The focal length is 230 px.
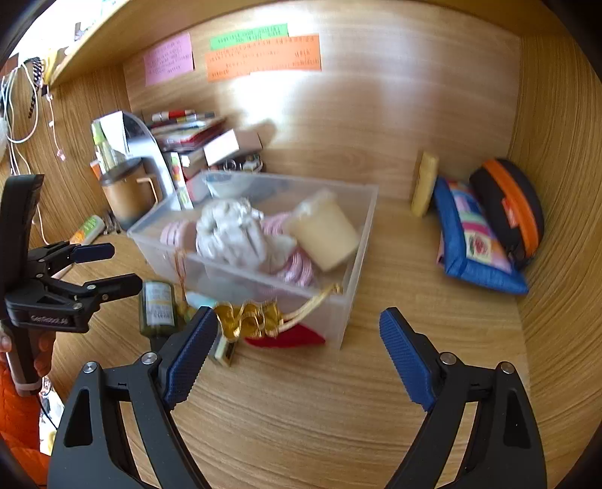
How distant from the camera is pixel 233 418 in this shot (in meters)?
0.15

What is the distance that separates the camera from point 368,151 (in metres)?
0.34

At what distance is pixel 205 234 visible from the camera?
18.1 centimetres

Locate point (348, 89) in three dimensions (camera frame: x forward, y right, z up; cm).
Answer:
(28.0, 7.6, 23.9)

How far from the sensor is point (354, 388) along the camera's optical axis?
0.539 feet

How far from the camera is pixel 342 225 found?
0.22 meters

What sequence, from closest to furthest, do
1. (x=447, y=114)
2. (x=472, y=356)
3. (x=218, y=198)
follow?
(x=472, y=356), (x=447, y=114), (x=218, y=198)

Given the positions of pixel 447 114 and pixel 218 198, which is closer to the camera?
pixel 447 114

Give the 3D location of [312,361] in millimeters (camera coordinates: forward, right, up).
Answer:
(186, 13, -97)

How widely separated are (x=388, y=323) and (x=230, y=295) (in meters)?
0.15

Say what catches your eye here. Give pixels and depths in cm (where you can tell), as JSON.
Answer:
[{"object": "dark green bottle", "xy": [156, 308], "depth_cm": 18.1}, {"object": "gold-and-red ornament", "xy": [255, 320], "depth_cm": 13.8}, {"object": "black-orange case", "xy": [508, 207]}, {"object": "cream jar", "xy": [323, 233], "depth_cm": 21.6}, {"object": "blue pouch", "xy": [473, 240], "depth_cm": 19.7}, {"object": "clear plastic bin", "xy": [350, 300]}]

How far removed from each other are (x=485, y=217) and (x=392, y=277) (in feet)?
0.49

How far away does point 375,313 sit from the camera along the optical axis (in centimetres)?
21.8

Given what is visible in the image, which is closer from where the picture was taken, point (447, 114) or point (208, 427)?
point (208, 427)

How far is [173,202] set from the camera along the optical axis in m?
0.28

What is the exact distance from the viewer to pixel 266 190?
1.003 ft

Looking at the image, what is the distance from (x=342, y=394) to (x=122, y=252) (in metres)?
0.38

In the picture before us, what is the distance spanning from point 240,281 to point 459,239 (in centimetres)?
22.3
